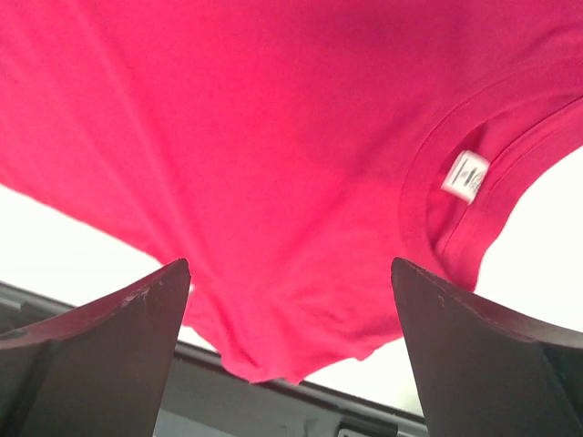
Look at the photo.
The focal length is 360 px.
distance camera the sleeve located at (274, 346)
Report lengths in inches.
15.1 in
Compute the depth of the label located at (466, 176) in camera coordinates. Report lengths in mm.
224 mm
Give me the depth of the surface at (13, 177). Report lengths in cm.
37.4 cm
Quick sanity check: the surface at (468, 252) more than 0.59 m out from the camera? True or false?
False
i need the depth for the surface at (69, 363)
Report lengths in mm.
70 mm
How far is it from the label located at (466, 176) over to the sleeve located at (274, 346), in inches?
10.3 in
